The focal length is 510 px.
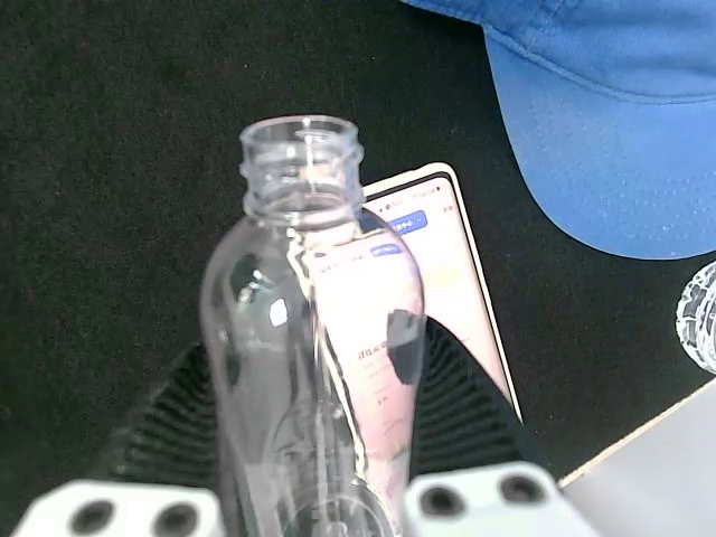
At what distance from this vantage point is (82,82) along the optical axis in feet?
0.603

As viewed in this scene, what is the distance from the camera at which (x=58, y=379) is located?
19.7 centimetres

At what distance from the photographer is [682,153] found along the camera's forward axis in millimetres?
211

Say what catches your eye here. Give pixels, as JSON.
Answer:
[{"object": "open bottle", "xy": [302, 324]}]

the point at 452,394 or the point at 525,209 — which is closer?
the point at 452,394

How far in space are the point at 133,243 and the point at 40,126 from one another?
51 mm

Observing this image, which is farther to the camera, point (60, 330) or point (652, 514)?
point (652, 514)

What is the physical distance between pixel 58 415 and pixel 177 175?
4.12 inches

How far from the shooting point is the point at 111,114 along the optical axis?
7.37 inches

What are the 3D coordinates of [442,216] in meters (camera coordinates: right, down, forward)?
(0.039, -0.020, 0.217)

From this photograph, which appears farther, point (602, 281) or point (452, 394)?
point (602, 281)

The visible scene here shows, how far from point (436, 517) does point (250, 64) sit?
17.2cm

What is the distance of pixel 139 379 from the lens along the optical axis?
0.203 meters

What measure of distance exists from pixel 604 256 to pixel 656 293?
0.036 m

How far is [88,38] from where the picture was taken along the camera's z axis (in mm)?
182

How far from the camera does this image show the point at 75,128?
0.608ft

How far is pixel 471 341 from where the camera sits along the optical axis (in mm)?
229

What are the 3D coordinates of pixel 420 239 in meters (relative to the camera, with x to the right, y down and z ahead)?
(0.029, -0.010, 0.216)
